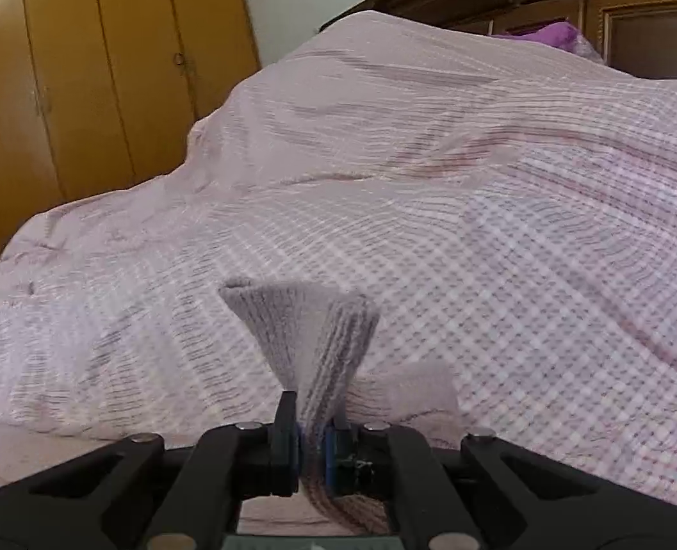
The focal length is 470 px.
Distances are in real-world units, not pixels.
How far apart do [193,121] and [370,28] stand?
192.6 cm

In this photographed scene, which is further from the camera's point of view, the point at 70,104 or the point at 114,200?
the point at 70,104

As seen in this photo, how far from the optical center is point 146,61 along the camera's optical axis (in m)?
2.337

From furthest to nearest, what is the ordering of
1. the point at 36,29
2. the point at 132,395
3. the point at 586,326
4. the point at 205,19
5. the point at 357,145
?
1. the point at 205,19
2. the point at 36,29
3. the point at 357,145
4. the point at 132,395
5. the point at 586,326

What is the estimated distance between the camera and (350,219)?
1.042 ft

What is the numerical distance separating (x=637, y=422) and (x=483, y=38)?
2.438ft

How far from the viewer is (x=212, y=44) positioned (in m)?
2.492

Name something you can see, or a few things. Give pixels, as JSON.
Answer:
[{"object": "pale lilac knitted garment", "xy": [309, 332]}]

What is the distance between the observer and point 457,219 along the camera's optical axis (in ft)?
0.923

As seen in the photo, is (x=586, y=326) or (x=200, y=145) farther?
(x=200, y=145)

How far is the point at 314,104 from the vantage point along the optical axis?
2.709 ft

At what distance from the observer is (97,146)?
90.55 inches

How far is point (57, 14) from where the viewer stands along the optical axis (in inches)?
79.77

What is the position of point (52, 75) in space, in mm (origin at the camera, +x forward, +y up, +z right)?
(2099, 1100, -1526)

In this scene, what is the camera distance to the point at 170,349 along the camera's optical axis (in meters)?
0.275

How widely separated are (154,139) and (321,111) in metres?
1.976

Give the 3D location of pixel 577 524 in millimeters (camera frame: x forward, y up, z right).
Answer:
(58, -36, 36)

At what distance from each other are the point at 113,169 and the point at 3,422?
2.436 meters
